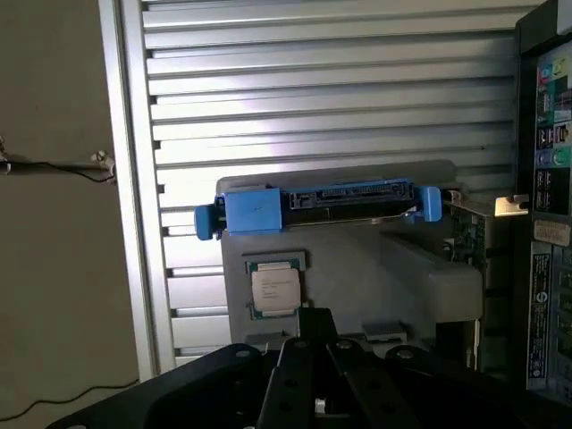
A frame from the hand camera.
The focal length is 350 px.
The depth of the blue plastic block at <253, 210> is 16 cm.
